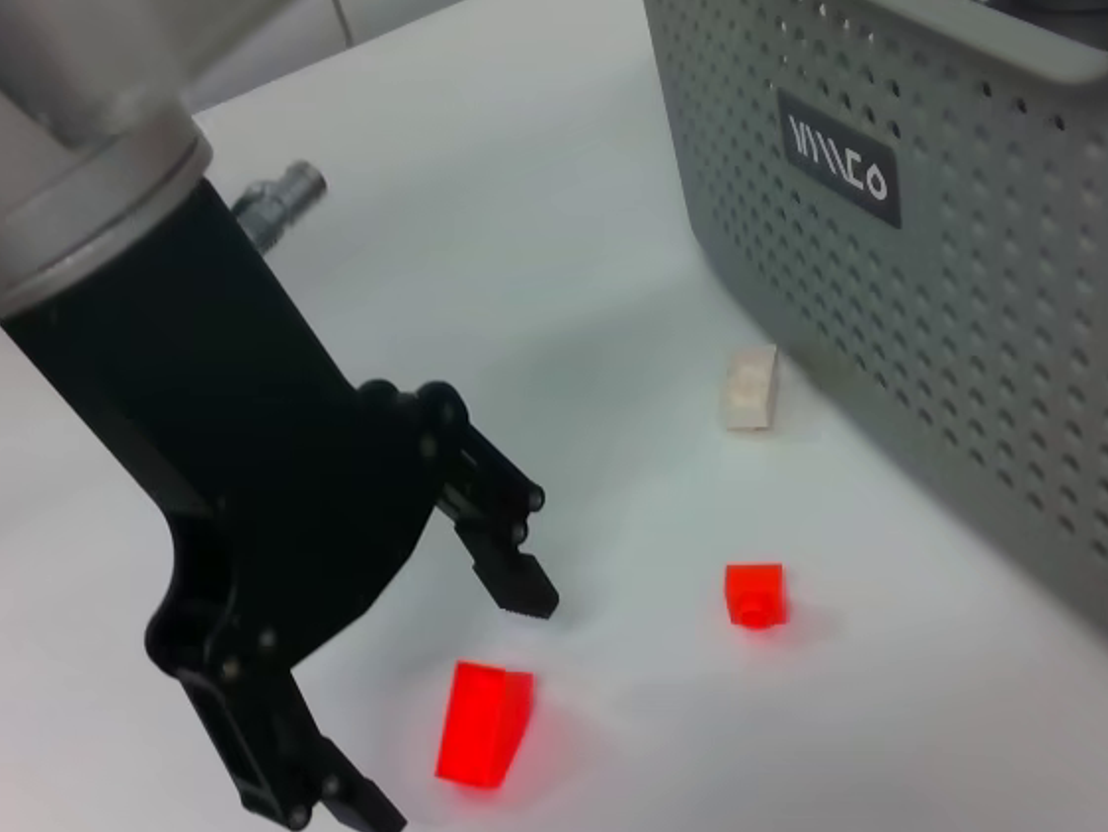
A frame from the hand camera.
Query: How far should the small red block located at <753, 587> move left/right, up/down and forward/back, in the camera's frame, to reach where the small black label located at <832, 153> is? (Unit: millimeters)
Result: 16 mm right; 115 mm up; 20 mm back.
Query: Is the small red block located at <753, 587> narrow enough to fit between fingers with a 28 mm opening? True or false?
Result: True.
